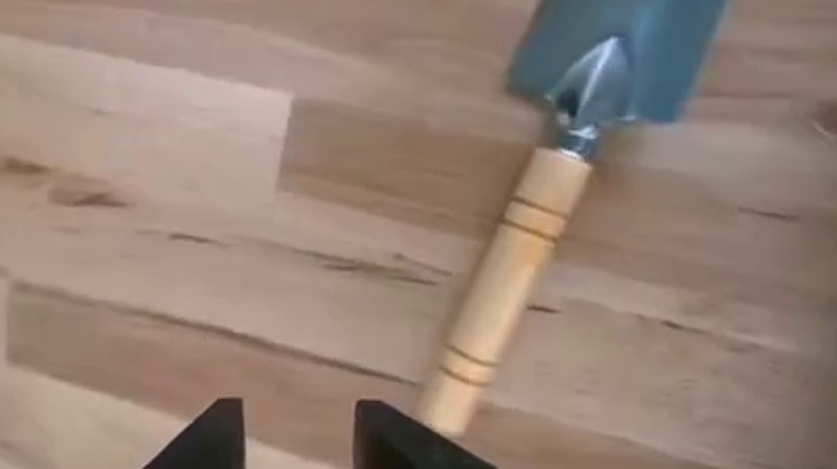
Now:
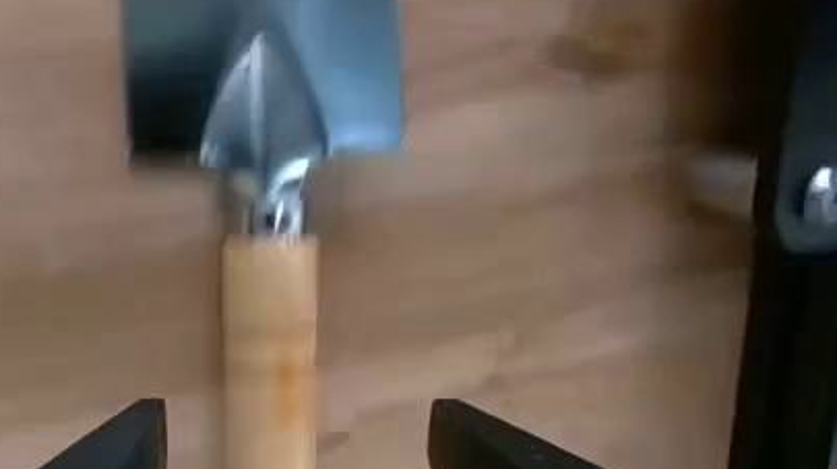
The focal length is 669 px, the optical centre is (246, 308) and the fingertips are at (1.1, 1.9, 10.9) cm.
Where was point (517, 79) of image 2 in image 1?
[788, 122]
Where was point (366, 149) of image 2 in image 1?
[651, 125]
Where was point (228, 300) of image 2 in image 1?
[522, 182]
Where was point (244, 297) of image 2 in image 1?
[533, 183]
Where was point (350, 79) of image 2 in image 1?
[652, 79]
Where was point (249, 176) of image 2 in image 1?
[568, 116]
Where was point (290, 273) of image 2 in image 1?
[568, 179]
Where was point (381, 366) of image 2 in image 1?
[598, 274]
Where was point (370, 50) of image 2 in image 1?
[675, 67]
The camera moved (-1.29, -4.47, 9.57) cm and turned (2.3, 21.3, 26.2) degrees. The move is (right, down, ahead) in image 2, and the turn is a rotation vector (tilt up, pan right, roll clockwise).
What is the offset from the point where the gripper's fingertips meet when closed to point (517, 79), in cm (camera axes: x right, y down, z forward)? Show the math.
In image 1: (788, 122)
Lens distortion: small
With the camera's turn undone = (788, 122) rotated by (-2.3, -21.3, -26.2) degrees = (362, 47)
Shift in x = 362 - 517 = -155 px
Pixels from centre = 362 - 246 = 116 px
Depth = (focal length * move right - pixels from centre * move ahead) / shift = (669 * (-1.29) - 116 * 9.57) / (-155) = (-863.01 - 1110.12) / (-155) = -1973.13 / (-155) = 12.7 cm
Right of the camera = (x - centre x) * depth / focal length = (517 - 246) * 12.7 / 669 = 5.1 cm
Down from the camera = (y - centre y) * depth / focal length = (79 - 308) * 12.7 / 669 = -4.3 cm
From the fingertips = (right, down, depth) - fingertips = (5.1, -4.3, 12.7) - (1.1, 1.9, 10.9) = (4.0, -6.2, 1.8) cm
Would the fingertips close on that exact spot? no
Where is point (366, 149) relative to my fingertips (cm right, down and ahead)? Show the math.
In image 1: (651, 125)
Lens distortion: small
With the camera's turn undone = (651, 125) rotated by (-2.3, -21.3, -26.2) degrees = (271, 83)
Shift in x = 271 - 366 = -95 px
Pixels from centre = 271 - 246 = 25 px
Depth = (focal length * move right - pixels from centre * move ahead) / shift = (669 * (-1.29) - 25 * 9.57) / (-95) = (-863.01 - 239.25) / (-95) = -1102.26 / (-95) = 11.6 cm
Right of the camera = (x - centre x) * depth / focal length = (366 - 246) * 11.6 / 669 = 2.1 cm
Down from the camera = (y - centre y) * depth / focal length = (149 - 308) * 11.6 / 669 = -2.8 cm
From the fingertips = (right, down, depth) - fingertips = (2.1, -2.8, 11.6) - (1.1, 1.9, 10.9) = (1.0, -4.7, 0.7) cm
Would the fingertips close on that exact spot? no
